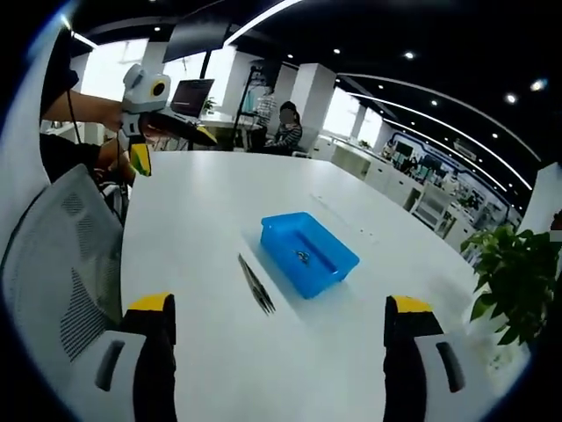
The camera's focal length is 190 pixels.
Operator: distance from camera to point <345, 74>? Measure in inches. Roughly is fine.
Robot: 134 in
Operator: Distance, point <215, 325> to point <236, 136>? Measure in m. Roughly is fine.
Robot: 2.47 m
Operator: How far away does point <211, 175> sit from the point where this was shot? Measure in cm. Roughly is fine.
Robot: 58 cm
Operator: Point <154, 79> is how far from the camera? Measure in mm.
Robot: 167 mm
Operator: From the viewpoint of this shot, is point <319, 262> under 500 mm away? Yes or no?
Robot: yes
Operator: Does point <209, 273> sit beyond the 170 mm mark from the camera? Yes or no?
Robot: yes
